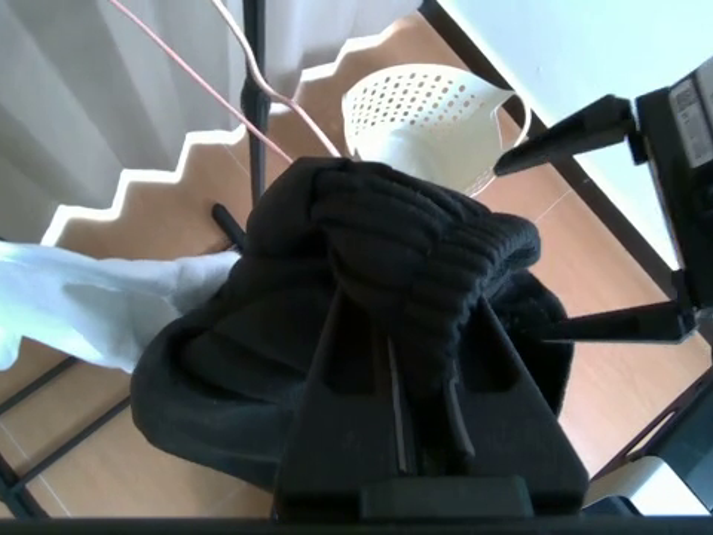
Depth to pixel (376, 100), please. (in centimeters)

~127.4 cm

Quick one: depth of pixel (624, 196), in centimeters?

~145.2 cm

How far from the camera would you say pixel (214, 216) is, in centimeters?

~131.1 cm

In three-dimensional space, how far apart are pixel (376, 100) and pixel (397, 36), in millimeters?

~461 mm

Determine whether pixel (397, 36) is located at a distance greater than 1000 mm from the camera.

Yes

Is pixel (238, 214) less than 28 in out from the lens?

No

